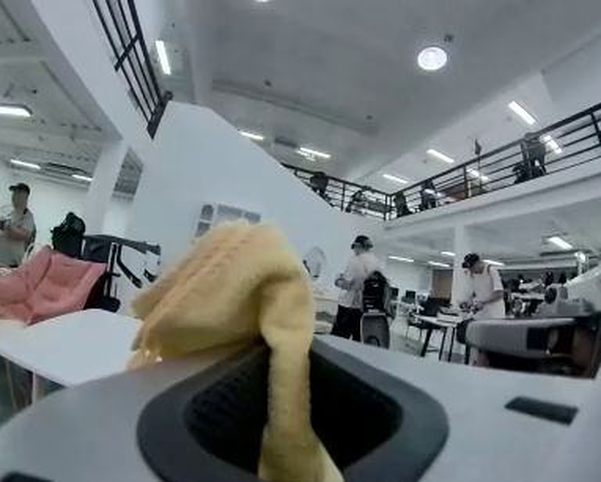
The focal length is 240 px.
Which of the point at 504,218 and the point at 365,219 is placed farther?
the point at 365,219

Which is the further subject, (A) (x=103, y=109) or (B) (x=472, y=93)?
(B) (x=472, y=93)

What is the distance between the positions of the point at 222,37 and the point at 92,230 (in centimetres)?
515.8

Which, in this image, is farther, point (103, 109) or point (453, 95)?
point (453, 95)

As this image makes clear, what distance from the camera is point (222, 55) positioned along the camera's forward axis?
488.5 centimetres

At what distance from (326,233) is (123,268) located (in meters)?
3.12

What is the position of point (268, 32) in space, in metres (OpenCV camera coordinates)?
(-0.654, -4.602, 4.107)

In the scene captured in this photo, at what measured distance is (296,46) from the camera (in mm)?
4472

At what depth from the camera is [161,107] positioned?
355.4cm

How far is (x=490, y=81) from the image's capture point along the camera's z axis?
373.6 cm

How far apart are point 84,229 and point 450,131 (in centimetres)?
796.7

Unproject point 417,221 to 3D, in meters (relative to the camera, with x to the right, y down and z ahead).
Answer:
(2.719, -0.430, 5.220)

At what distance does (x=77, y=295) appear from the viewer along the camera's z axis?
119.0 cm

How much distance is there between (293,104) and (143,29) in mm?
4900

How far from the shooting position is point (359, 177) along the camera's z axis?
9211 millimetres

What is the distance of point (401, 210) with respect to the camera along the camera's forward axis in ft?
21.30

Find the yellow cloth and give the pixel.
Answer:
(243, 318)

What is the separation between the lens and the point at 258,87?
237.13 inches
